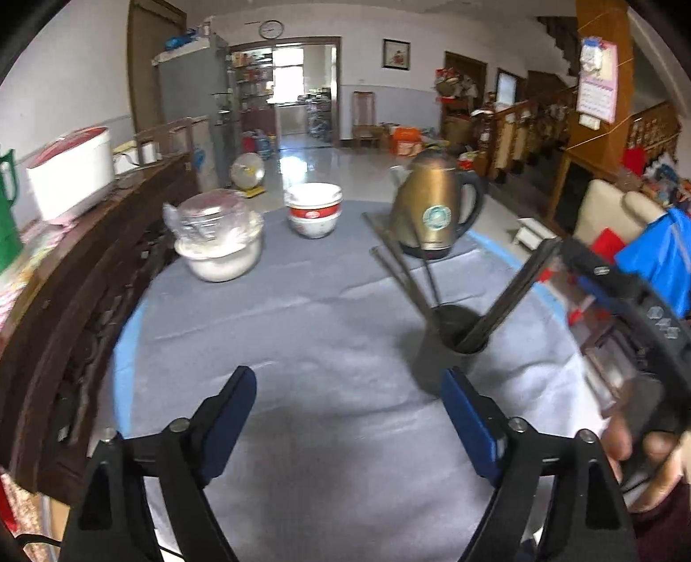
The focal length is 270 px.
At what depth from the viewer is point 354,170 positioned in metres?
3.182

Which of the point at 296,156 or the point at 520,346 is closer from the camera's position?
the point at 520,346

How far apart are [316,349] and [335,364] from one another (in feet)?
0.125

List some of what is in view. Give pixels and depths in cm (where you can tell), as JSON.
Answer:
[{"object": "bronze kettle", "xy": [435, 214], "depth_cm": 50.8}, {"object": "plastic-covered white bowl", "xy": [218, 241], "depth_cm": 44.3}, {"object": "dark wooden sideboard", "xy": [80, 276]}, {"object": "rice cooker", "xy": [72, 170]}]

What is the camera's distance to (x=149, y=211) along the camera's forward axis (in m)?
0.538

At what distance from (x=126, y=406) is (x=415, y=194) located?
2.063ft

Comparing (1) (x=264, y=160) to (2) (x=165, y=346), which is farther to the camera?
(1) (x=264, y=160)

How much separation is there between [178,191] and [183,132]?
0.842 m

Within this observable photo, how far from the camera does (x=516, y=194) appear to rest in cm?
240.9

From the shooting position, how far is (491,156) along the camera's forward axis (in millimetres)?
2614

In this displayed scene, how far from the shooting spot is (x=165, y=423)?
270mm

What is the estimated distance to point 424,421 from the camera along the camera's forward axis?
29.4 cm

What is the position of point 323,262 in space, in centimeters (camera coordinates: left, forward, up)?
(4.4, 55.5, 3.8)

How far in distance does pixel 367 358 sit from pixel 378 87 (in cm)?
470.2

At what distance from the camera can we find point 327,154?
385.7 centimetres

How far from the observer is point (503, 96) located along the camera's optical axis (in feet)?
12.553

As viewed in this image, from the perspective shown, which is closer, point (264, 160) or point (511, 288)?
point (511, 288)

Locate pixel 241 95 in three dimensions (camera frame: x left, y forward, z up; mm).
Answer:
(1617, 3339, 2943)
